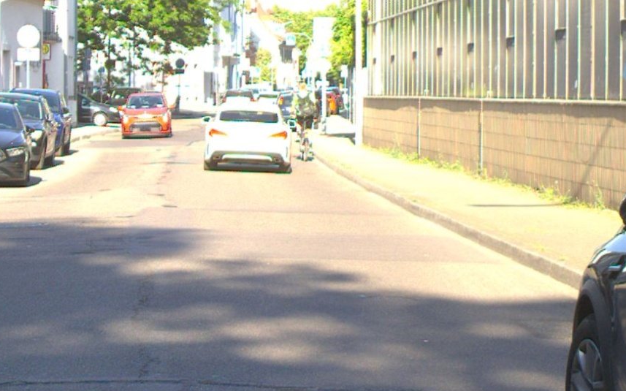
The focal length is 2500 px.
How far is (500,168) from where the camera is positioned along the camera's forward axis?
42840 mm

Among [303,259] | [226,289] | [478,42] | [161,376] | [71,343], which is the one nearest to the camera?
[161,376]

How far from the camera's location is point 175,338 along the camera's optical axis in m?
15.7

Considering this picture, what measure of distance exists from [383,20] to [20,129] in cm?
2578

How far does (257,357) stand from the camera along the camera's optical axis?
1470cm

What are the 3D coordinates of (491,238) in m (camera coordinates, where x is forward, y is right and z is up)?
(28.43, 2.00, -0.48)

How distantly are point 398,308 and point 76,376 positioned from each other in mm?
5371

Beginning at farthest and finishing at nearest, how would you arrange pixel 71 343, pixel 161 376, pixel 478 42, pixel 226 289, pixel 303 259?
1. pixel 478 42
2. pixel 303 259
3. pixel 226 289
4. pixel 71 343
5. pixel 161 376

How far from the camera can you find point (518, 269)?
23.1m

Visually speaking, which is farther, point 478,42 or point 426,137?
point 426,137

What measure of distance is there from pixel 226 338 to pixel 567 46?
21594 mm

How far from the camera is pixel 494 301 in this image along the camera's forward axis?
64.2 ft

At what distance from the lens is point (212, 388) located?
509 inches

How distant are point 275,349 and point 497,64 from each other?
29931 mm

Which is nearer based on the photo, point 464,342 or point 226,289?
point 464,342

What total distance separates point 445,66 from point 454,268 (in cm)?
3105

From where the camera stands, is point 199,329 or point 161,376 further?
point 199,329

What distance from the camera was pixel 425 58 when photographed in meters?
57.8

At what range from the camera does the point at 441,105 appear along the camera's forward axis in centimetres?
5305

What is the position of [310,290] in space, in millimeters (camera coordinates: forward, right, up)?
(19874, -23, -749)

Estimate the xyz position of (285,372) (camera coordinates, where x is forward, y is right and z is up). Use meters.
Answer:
(14.06, -0.15, -0.98)

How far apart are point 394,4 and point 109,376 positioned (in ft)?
175

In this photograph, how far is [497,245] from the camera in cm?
2647
